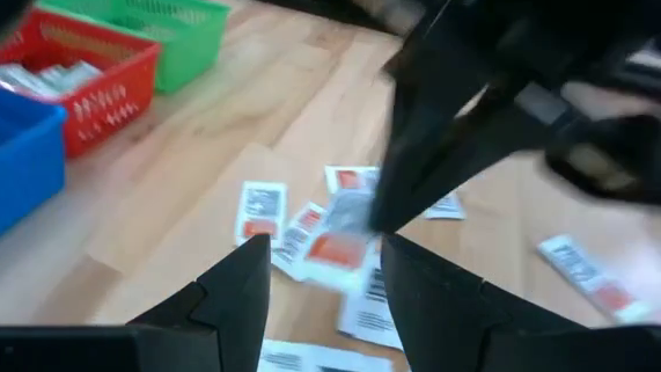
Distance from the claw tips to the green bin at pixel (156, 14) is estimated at 0.401 m.
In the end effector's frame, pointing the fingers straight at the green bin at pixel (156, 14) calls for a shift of 0.163 m to the left and 0.095 m up.
